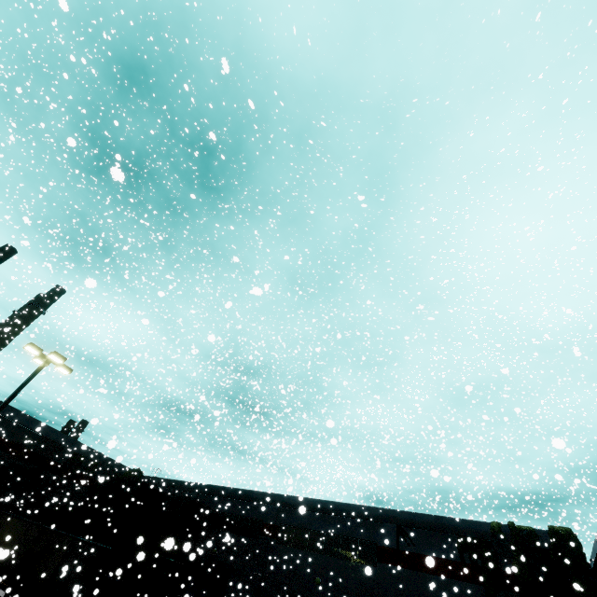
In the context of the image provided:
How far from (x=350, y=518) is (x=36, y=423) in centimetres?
3283

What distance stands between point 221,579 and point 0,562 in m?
16.6

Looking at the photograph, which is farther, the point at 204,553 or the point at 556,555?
the point at 204,553

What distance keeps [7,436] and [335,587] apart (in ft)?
109

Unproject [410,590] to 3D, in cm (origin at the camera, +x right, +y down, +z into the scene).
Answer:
(765, 1985, 2033)

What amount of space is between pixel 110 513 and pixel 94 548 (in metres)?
6.05

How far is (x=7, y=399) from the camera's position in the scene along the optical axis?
1407 cm

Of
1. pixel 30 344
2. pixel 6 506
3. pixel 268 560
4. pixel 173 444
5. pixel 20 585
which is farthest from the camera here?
pixel 6 506

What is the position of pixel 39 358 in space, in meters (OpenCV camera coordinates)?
(-13.79, 3.21, 15.91)

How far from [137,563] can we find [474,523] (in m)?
22.9

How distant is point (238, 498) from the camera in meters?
30.8

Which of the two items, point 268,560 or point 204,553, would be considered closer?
point 268,560

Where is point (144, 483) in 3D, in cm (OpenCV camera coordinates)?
(-1238, 1485, 2394)

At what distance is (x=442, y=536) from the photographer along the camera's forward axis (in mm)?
21484

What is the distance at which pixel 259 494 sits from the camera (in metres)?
30.0

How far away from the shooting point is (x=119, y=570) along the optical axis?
31.7 ft

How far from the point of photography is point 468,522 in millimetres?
21203

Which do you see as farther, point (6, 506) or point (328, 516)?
point (6, 506)

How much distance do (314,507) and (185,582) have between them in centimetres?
1113

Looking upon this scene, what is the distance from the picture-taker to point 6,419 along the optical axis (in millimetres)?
29656

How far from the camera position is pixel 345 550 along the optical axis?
2370cm

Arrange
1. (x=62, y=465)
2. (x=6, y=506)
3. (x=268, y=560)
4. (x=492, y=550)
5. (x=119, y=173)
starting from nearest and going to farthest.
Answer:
(x=119, y=173)
(x=492, y=550)
(x=268, y=560)
(x=6, y=506)
(x=62, y=465)

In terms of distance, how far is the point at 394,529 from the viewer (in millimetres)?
22938
